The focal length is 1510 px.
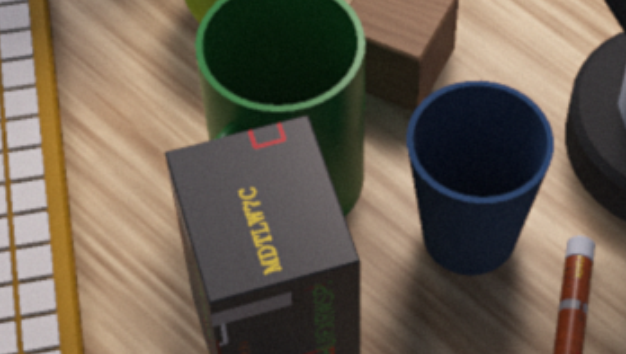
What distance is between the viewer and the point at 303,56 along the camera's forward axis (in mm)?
754

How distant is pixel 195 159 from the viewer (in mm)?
635

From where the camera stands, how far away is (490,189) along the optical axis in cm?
76.0

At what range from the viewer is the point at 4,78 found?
0.799 metres

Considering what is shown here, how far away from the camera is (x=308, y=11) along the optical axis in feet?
2.369
